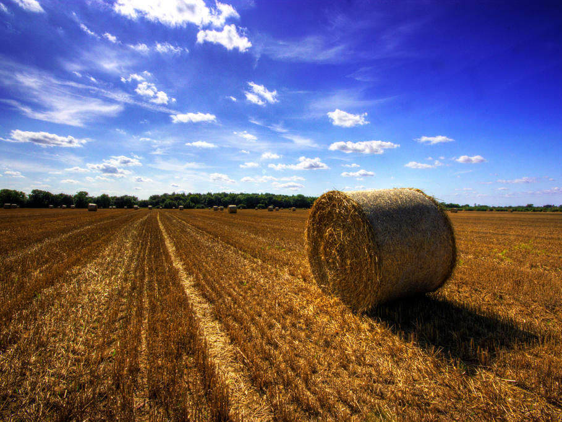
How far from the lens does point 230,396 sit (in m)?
2.78

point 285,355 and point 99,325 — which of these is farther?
point 99,325

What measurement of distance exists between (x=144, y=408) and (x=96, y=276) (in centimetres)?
557

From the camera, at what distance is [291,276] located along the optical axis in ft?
23.3

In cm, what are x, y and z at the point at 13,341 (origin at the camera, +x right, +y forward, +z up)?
(-385, 375, -188)

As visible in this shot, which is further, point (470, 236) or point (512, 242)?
point (470, 236)

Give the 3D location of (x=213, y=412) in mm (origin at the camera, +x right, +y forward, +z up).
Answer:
(-640, 2472, -1919)

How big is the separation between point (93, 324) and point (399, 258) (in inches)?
214

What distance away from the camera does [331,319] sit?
462 cm

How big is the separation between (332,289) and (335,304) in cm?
46

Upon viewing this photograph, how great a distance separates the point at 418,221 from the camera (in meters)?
5.19

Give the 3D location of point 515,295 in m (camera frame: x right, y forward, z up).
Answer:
(4.93, 5.44, -1.78)

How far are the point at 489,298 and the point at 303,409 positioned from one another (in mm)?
4947

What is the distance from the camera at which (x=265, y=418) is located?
2463 mm

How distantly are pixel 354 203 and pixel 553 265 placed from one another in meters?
7.64

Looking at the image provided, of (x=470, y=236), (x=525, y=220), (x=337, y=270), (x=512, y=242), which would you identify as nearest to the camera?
(x=337, y=270)

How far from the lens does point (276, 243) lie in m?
12.0

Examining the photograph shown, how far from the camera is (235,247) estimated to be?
10.9 metres

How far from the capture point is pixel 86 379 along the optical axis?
3.02m

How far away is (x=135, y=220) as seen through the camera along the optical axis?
85.4 feet

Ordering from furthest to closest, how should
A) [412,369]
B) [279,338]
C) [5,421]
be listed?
[279,338] → [412,369] → [5,421]

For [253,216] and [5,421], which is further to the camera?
[253,216]

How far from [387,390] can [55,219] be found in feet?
105
